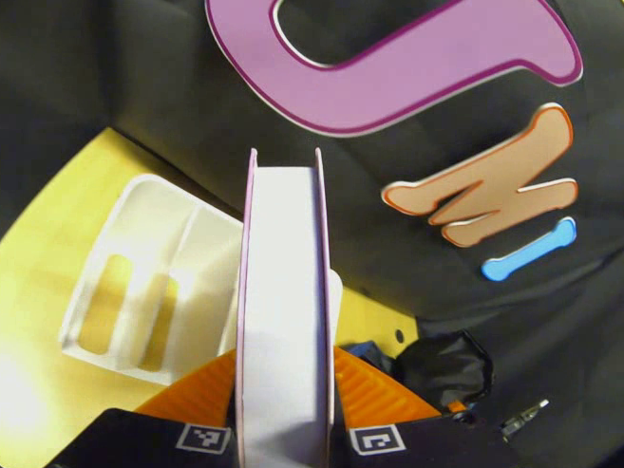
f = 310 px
Question: what depth is the book @ column 285, row 316 at
No need to be exact.
Answer: roughly 101mm

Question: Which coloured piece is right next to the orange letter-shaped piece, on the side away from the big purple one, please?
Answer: The small blue bar-shaped piece is next to the orange one.

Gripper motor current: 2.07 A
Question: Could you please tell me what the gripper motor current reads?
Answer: 2.07 A

Question: Find the depth of the surface at column 183, row 74. No need to be exact.
Answer: roughly 288mm

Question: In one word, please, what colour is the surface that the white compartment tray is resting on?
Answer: Yellow

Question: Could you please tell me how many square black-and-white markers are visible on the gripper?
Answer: Two markers

